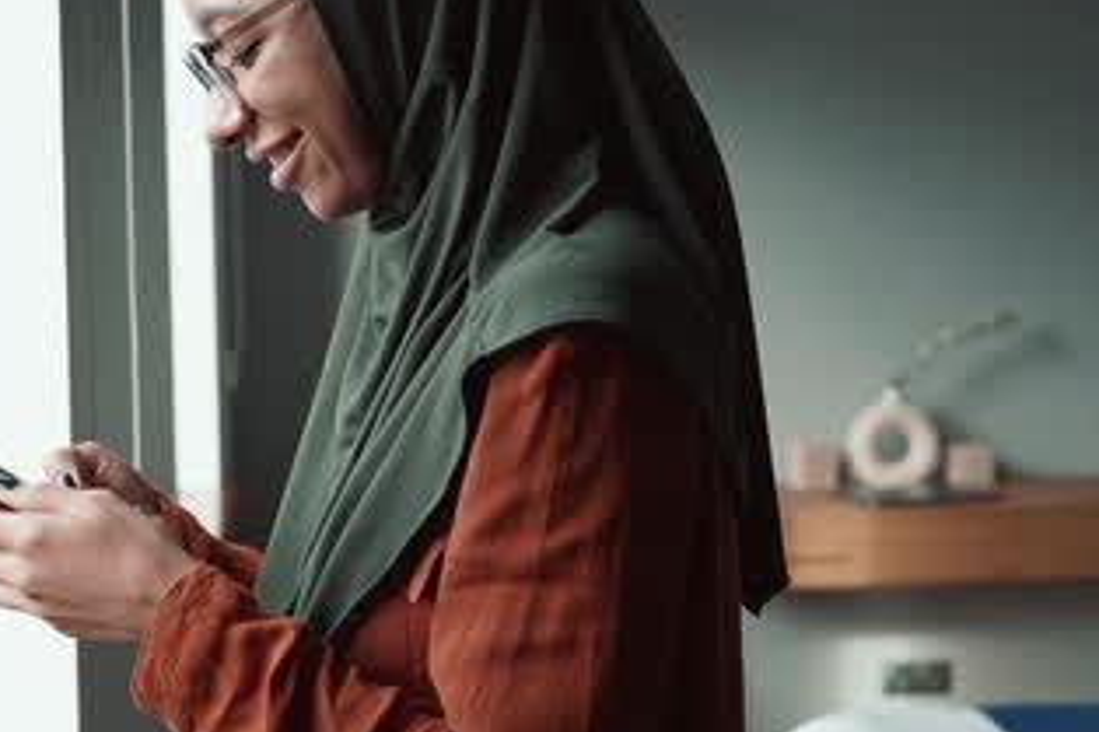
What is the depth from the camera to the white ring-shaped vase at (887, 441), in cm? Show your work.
Opposite edges: (893, 386), (893, 495)
Actual span parallel to the image plane ≈ 25.3 cm
Apparent span = 495 − 386 = 109 px
Focal length ≈ 1600 px
Depth = focal length × actual span / apparent span = 1600 × 25.3 / 109 = 371.4 cm
